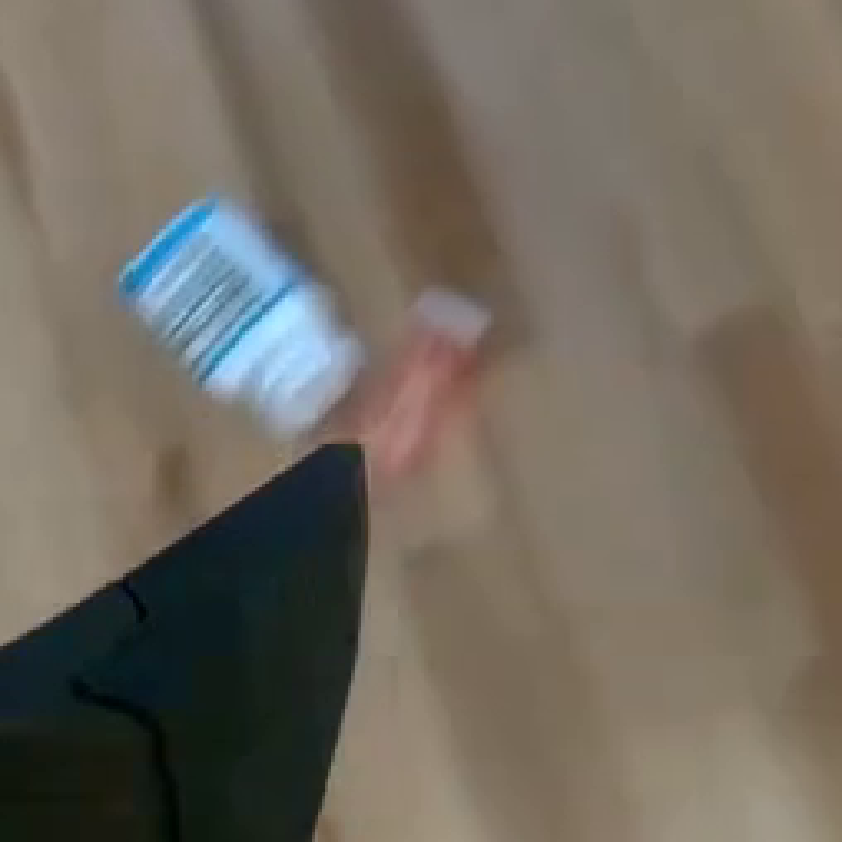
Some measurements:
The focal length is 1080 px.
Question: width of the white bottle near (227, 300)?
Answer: 5.2cm.

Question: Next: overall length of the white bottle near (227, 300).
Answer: 8.9cm.

